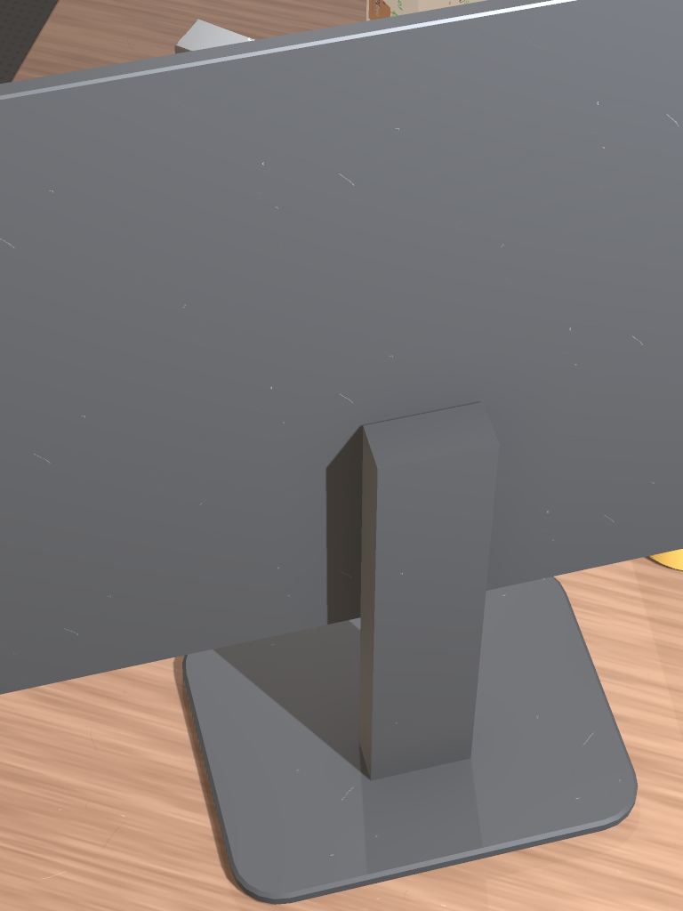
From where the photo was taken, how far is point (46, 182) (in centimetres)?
83.0

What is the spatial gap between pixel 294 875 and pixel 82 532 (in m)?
0.254

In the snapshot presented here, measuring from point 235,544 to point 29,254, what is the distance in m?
0.226

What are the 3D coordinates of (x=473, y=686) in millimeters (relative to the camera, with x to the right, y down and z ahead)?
(67, 117, 1139)

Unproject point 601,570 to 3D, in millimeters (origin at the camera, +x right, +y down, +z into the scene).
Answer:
(148, 66, 1283)

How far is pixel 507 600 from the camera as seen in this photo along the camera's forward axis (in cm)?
125.8

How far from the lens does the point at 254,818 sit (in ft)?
3.853

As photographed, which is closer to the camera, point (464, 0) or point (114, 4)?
point (464, 0)

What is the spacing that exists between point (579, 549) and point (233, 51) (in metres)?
0.394

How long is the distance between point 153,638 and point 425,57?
0.364 m

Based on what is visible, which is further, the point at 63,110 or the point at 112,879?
the point at 112,879

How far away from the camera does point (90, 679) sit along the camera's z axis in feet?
4.063

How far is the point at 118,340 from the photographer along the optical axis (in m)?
0.908

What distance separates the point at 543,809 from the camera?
46.37 inches

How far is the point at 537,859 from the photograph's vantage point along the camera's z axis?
117.1 cm

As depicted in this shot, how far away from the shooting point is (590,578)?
1.280 meters

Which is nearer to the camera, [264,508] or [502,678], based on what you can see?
[264,508]
